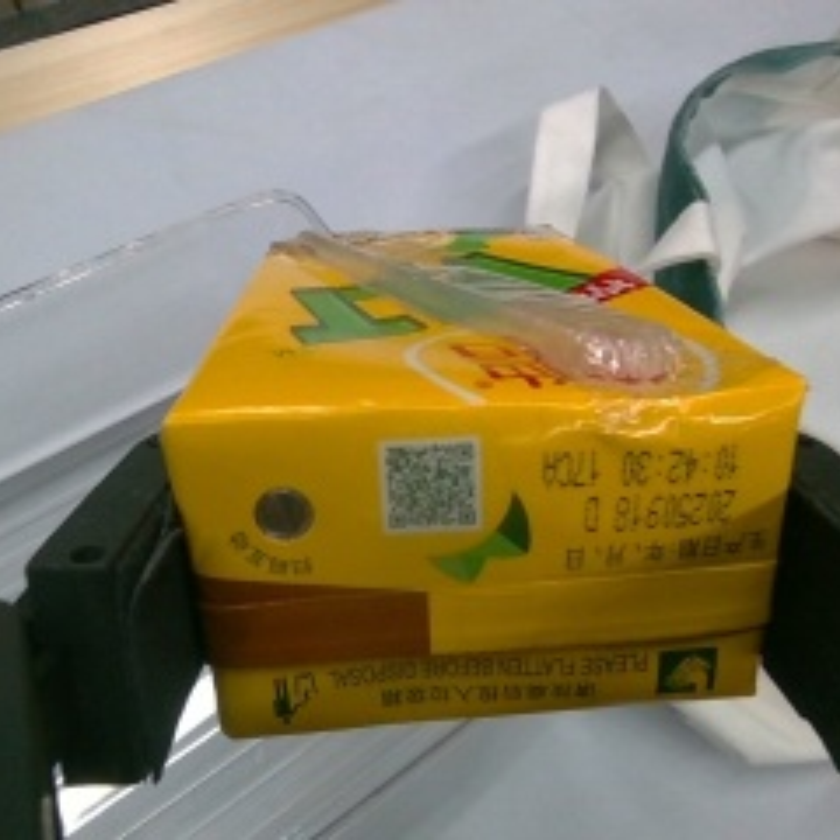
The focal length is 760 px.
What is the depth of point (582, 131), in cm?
30.1
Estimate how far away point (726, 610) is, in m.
0.082
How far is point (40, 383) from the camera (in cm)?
27.8
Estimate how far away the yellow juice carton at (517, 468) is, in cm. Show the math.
Actual span ≈ 6.1 cm
Edges: (181, 497), (792, 446)
Apparent span = √((792 - 181)² + (497 - 446)²) = 613 px
Depth = focal length · actual span / apparent span = 760 · 6.1 / 613 = 7.6 cm
